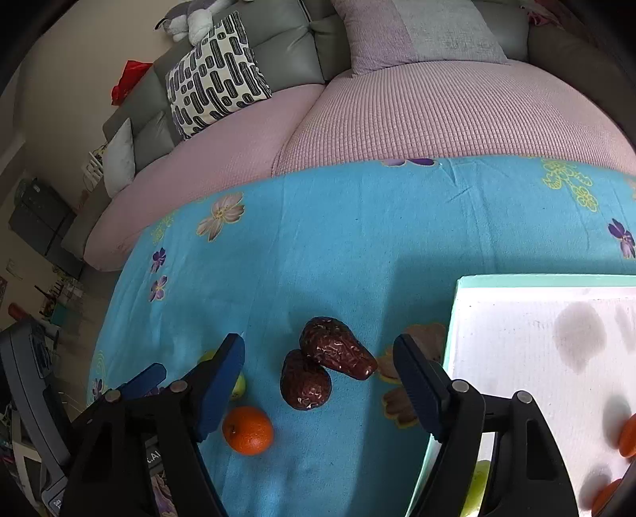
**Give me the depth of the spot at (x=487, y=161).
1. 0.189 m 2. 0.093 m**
1

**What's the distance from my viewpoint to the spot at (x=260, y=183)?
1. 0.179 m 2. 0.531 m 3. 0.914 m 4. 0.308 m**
4

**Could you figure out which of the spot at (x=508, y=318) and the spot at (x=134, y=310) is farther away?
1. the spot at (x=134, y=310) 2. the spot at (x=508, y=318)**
1

